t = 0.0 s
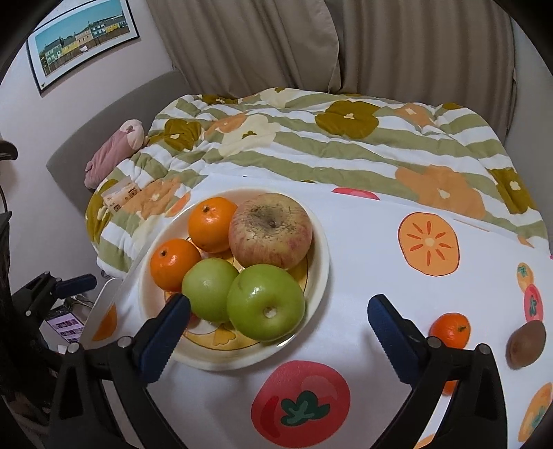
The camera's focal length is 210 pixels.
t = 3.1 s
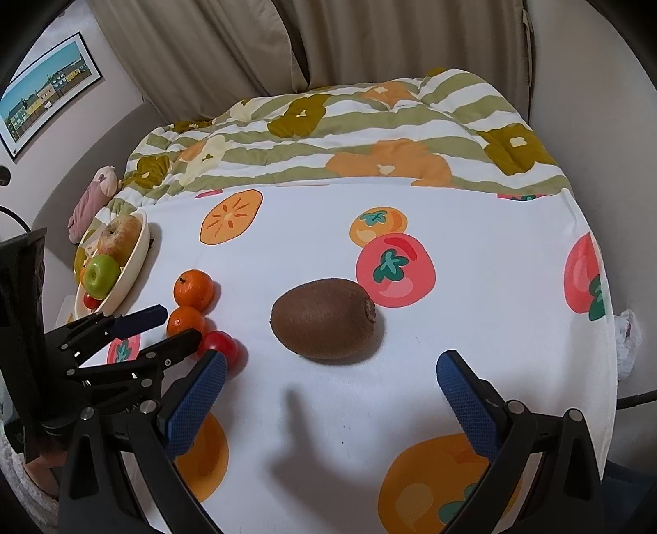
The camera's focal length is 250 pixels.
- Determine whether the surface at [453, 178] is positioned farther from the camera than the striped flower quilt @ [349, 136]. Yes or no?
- No.
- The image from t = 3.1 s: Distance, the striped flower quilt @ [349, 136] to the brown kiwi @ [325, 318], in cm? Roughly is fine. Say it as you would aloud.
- Sixty-two centimetres.
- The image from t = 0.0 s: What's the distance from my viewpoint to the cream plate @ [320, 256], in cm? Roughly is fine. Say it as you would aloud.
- Seventeen centimetres.
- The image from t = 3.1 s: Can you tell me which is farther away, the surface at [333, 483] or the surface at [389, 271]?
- The surface at [389, 271].
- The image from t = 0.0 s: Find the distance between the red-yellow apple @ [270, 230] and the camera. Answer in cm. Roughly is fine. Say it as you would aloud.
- Sixteen centimetres.
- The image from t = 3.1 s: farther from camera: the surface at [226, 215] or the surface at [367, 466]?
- The surface at [226, 215].
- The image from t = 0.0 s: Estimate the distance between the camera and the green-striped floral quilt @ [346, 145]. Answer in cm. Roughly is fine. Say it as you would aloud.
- Sixty-two centimetres.
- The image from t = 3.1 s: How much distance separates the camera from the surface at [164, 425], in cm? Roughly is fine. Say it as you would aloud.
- Six centimetres.
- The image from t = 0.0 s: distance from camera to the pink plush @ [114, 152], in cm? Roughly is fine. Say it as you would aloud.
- Seventy-one centimetres.
